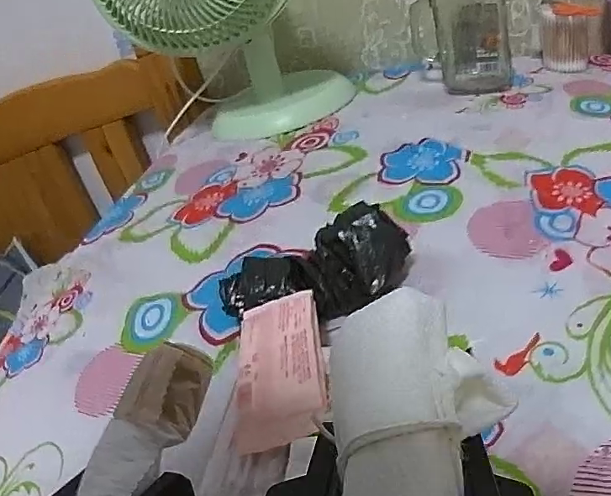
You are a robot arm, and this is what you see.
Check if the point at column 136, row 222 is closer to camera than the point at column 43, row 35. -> Yes.
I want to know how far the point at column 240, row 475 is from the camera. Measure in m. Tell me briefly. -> I'd estimate 0.217 m.
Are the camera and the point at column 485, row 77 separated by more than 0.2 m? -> Yes.
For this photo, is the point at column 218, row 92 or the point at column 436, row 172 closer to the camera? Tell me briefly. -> The nearer one is the point at column 436, row 172.
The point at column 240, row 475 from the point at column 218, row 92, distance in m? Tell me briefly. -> I get 0.615 m.
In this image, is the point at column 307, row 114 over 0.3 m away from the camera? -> Yes.
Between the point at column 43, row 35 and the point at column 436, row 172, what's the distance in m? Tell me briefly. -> Best guess: 0.695 m.
